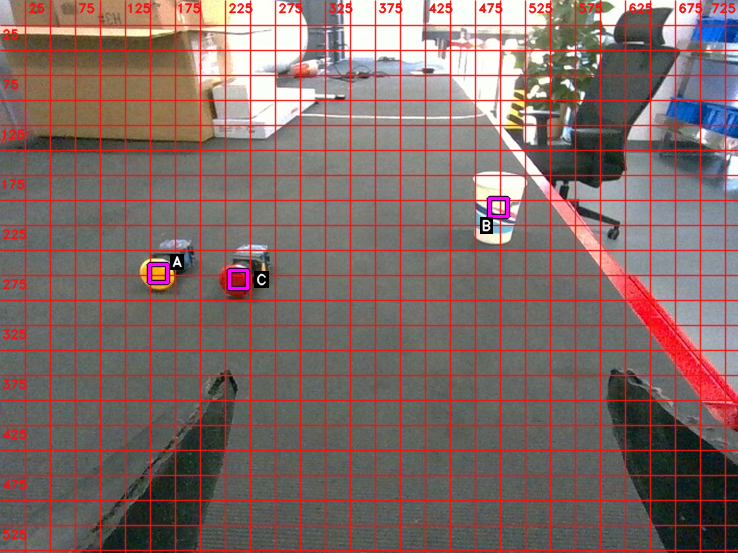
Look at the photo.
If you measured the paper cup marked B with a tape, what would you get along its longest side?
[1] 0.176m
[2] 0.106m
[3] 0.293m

[2] 0.106m

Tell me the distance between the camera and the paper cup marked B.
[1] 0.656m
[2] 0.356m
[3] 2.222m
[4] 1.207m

[1] 0.656m

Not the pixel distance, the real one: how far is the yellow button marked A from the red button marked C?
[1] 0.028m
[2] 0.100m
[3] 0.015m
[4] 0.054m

[2] 0.100m

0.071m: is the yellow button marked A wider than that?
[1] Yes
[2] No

[2] No

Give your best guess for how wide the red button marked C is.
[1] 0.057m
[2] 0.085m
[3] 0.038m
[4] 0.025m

[3] 0.038m

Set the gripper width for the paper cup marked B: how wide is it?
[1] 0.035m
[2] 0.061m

[2] 0.061m

